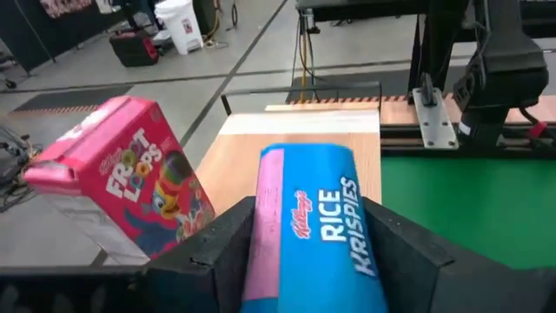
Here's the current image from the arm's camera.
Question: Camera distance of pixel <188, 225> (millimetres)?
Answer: 221 millimetres

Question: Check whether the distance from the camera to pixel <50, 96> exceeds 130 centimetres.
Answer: Yep

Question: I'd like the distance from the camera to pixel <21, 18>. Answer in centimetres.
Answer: 384.7 centimetres

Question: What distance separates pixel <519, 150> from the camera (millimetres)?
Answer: 416 millimetres

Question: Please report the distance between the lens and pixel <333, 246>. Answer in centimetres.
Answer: 7.7 centimetres

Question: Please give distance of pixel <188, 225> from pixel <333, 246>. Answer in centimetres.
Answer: 17.0 centimetres

